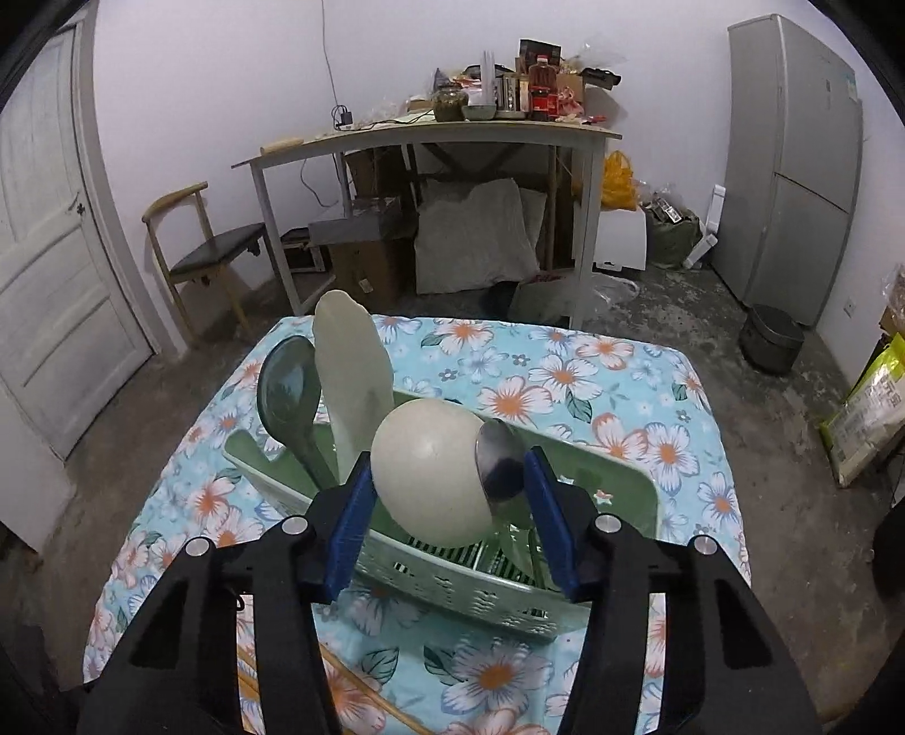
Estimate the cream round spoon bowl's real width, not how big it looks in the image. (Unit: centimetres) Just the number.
3.3

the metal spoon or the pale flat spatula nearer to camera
metal spoon

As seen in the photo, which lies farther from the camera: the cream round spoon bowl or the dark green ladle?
dark green ladle

